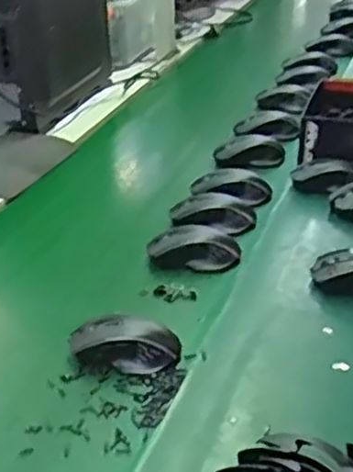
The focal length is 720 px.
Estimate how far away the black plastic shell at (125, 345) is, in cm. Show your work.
Edges: (68, 338), (180, 354)
Physical size ≈ 12.1 cm
Apparent size = √((180 - 68)² + (354 - 338)²) = 113 px
Distance from the camera = focal length × physical size / apparent size = 720 × 12.1 / 113 = 77.1 cm
